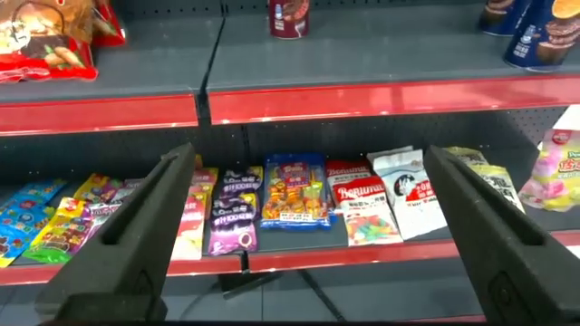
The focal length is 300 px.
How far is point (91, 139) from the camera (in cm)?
78.6
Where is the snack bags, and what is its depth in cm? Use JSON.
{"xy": [290, 185], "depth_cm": 74.2}
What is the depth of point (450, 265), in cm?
100.7
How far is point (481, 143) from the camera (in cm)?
88.2
